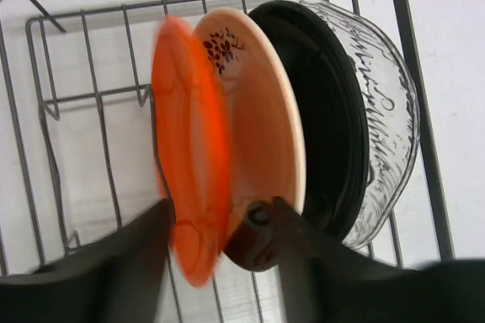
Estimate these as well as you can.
(1) Which horizontal direction does the rack at x=47, y=22 take toward the beige plate at x=268, y=140 in this image, right or left?
Solution: right
(2) Taking the orange plate at x=193, y=137 as the fixed target, in which direction, right or left, must the beige plate at x=268, y=140 travel within the frame?
Solution: left
(3) To reach the rack at x=47, y=22, which is stationary, would the beige plate at x=268, y=140 move closer to the camera or farther from the camera?
Solution: farther
(4) quick one: in the image, would the beige plate at x=268, y=140 go down or up to get to the rack at x=47, y=22?
Solution: up
